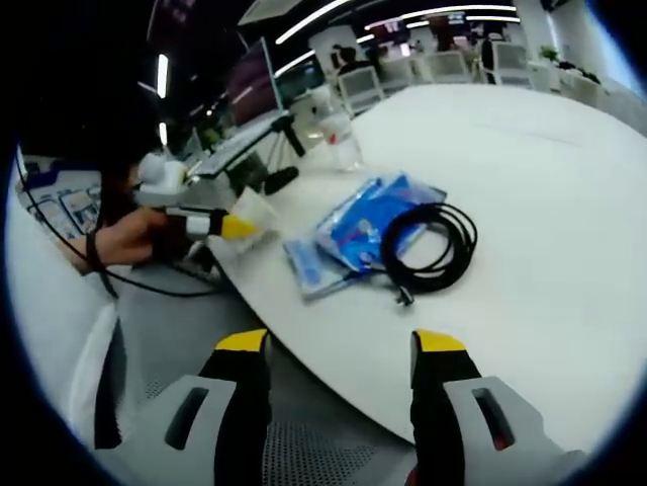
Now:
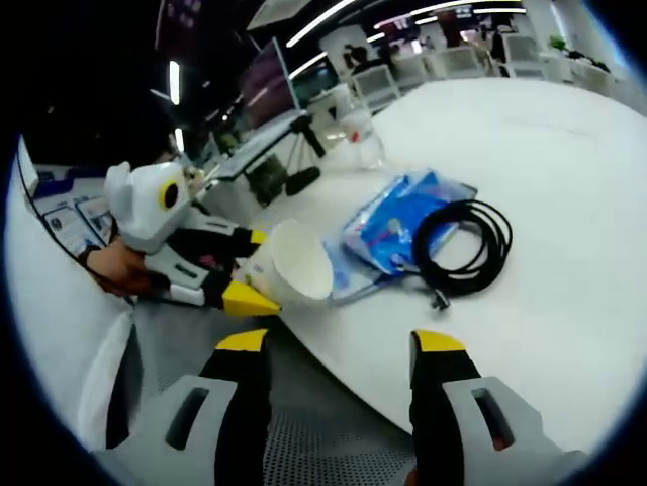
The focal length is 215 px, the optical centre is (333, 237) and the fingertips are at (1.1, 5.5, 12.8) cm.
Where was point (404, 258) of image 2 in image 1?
[372, 257]
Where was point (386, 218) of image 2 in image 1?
[357, 218]
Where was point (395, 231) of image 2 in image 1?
[365, 231]
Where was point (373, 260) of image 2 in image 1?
[343, 258]
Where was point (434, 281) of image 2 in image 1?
[399, 279]
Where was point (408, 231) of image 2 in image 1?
[378, 231]
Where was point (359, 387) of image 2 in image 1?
[331, 380]
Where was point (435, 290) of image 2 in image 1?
[400, 287]
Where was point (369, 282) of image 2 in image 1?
[338, 279]
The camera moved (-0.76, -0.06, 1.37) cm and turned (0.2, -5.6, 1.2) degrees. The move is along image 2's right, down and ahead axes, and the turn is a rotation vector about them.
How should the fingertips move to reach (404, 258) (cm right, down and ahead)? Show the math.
Match in image 1: (372, 257)
Lens distortion: small
Corrected for the turn = (372, 257) rotated by (-0.2, 5.6, -1.2) degrees = (395, 257)
Parallax in x = 395 - 404 = -9 px, too small to triangulate
Depth by eye: about 21.0 cm
Right of the camera: about 7.3 cm
Down from the camera: about 2.1 cm
From the fingertips = (right, down, depth) - fingertips = (7.3, 2.1, 21.0) - (1.1, 5.5, 12.8) = (6.2, -3.4, 8.2) cm
If I closed now, would that point be between the fingertips? no
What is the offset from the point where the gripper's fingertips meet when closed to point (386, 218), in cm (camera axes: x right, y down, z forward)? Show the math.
Match in image 1: (357, 218)
Lens distortion: small
Corrected for the turn = (357, 218) rotated by (-0.2, 5.6, -1.2) degrees = (378, 218)
Parallax in x = 378 - 386 = -8 px, too small to triangulate
Depth by eye: about 23.1 cm
Right of the camera: about 5.9 cm
Down from the camera: about -2.2 cm
From the fingertips = (right, down, depth) - fingertips = (5.9, -2.2, 23.1) - (1.1, 5.5, 12.8) = (4.8, -7.7, 10.3) cm
If I closed now, would that point be between the fingertips? no
